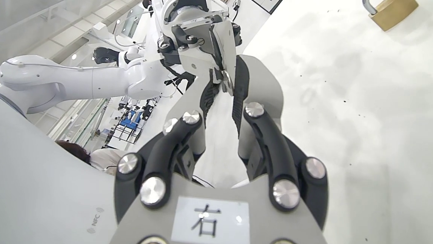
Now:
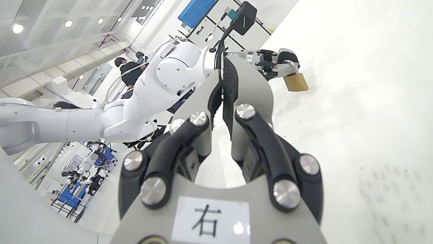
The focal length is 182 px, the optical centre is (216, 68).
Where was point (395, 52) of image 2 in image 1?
out of view
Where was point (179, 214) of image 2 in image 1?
on the gripper
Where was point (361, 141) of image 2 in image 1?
out of view
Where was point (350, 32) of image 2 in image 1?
out of view
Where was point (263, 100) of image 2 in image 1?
moved
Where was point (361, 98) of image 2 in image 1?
out of view
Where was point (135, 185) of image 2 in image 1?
on the gripper
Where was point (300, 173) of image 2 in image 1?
on the gripper
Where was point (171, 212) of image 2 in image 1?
on the gripper
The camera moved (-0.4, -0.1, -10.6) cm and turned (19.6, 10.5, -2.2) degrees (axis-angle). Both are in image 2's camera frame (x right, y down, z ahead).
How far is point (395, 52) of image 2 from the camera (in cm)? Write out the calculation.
In image 1: out of view, so can't triangulate
Estimated depth ≈ 25.1 cm
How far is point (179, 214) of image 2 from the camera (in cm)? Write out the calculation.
In image 1: it moves with the camera, so can't triangulate
Estimated depth ≈ 5.4 cm
